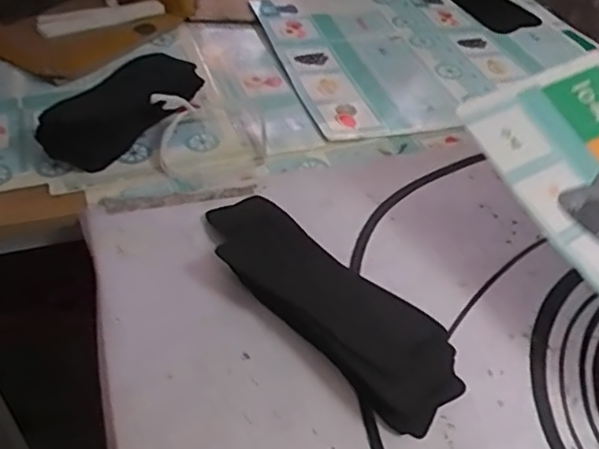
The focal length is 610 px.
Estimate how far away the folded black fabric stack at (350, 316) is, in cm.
55.1
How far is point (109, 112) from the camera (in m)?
0.686
